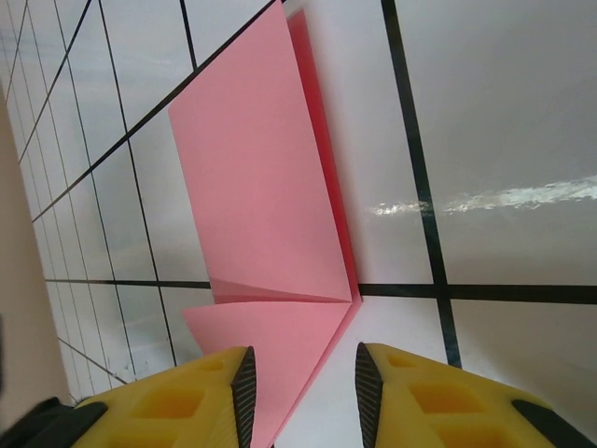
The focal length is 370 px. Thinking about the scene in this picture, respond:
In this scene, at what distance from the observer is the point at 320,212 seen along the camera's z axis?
0.126m

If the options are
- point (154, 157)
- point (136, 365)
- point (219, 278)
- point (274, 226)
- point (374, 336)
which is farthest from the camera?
point (136, 365)

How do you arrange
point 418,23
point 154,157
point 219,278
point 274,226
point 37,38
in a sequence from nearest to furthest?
point 418,23, point 274,226, point 219,278, point 154,157, point 37,38

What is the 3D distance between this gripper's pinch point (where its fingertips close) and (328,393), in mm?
55

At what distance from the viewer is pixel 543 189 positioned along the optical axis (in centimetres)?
7.8

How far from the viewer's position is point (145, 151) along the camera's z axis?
0.738 feet

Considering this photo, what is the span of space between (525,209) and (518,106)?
0.022 meters

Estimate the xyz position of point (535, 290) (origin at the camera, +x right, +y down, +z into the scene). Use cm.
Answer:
(5.3, 1.4, 8.2)

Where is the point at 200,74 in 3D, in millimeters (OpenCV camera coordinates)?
(-44, -69, 165)

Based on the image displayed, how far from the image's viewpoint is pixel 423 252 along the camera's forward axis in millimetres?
100

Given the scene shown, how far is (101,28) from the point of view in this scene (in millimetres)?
244

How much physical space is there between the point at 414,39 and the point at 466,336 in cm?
7.7

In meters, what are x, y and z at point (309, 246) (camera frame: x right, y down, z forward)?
(0.004, 0.007, 0.133)

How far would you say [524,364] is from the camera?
0.282 ft

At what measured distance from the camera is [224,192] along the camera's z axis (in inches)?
6.60

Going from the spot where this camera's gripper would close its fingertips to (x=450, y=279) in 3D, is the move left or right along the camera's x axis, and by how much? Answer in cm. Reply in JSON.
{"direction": "right", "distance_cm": 3.8}

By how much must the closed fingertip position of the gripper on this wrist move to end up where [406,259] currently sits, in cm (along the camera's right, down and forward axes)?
(2.9, -2.6, 1.2)

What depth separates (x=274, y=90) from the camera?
0.132 metres

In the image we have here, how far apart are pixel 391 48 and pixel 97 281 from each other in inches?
14.26

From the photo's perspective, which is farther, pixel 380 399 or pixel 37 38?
pixel 37 38

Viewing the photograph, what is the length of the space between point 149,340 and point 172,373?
0.749 ft

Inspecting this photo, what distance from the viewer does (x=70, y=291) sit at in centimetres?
47.6

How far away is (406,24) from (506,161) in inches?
1.70

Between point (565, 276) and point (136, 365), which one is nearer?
point (565, 276)

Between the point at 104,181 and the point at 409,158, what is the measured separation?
27.2 cm

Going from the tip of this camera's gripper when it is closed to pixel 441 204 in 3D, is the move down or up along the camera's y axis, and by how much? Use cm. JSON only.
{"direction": "up", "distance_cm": 4.0}

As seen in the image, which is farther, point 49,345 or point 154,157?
point 49,345
